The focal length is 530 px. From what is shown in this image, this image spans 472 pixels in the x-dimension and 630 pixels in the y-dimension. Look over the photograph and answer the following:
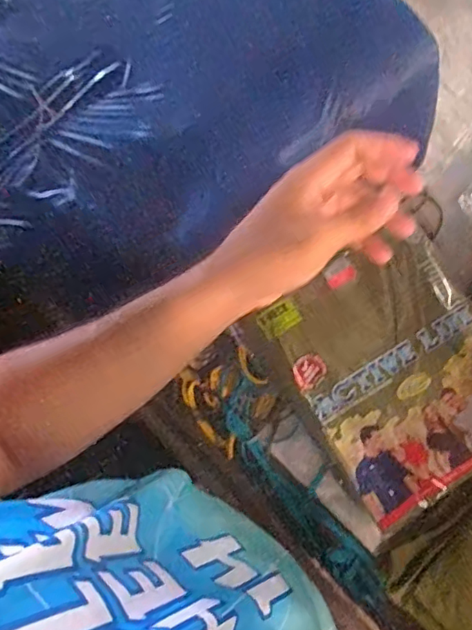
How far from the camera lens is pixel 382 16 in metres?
0.504

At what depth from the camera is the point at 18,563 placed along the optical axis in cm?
27.7

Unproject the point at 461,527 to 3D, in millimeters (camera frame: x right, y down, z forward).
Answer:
(240, 228, 507)

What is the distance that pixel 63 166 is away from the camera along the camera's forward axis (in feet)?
1.624

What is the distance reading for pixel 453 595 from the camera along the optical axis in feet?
1.583

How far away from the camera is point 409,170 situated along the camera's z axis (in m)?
0.367

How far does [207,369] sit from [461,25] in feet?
1.935

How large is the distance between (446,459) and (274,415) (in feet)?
0.655

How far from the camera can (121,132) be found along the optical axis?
492 mm

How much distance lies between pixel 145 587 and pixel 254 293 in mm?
197

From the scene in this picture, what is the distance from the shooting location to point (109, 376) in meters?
0.408

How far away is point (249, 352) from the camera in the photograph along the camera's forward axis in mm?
600

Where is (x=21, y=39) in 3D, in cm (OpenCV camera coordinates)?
(-17.1, -23.3, 53.5)

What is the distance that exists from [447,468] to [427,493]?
0.032 metres

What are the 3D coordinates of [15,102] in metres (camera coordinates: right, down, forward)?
(-0.173, -0.176, 0.522)

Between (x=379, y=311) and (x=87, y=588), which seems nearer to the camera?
(x=87, y=588)

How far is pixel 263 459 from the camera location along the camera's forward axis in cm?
60.2

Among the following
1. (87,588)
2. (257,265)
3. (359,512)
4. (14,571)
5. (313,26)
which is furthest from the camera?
(359,512)

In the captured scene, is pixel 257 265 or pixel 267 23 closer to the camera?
pixel 257 265

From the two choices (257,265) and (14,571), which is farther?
(257,265)

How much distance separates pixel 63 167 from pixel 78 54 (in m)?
0.106

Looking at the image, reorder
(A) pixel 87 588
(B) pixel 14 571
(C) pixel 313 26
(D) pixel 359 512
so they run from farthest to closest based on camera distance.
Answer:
(D) pixel 359 512, (C) pixel 313 26, (A) pixel 87 588, (B) pixel 14 571

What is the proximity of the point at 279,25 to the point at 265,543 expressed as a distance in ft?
1.599
